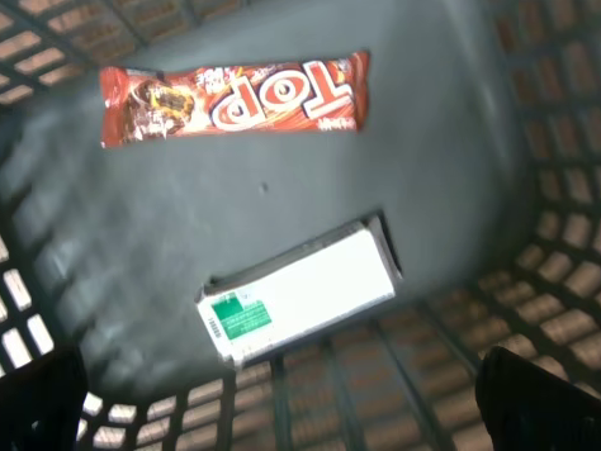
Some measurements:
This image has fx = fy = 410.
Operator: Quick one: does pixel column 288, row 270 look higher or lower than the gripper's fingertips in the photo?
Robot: higher
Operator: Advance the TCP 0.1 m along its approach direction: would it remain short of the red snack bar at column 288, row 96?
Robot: yep
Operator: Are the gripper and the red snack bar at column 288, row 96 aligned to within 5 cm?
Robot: yep
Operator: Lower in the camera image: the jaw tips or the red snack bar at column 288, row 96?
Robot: the jaw tips
